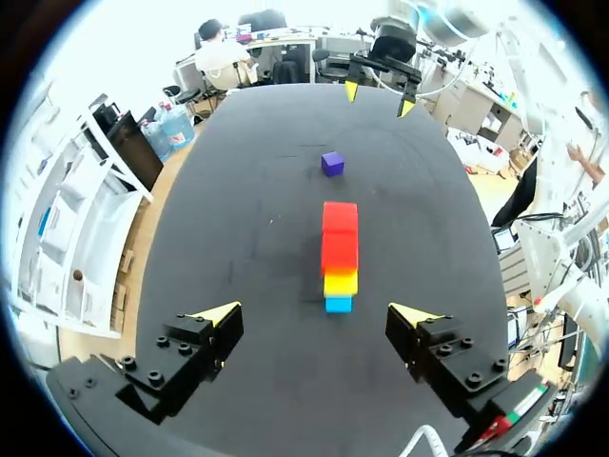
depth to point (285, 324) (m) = 0.246
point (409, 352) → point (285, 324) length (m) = 0.203
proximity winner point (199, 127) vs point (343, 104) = point (343, 104)
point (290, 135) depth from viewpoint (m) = 0.409
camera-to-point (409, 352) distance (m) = 0.072
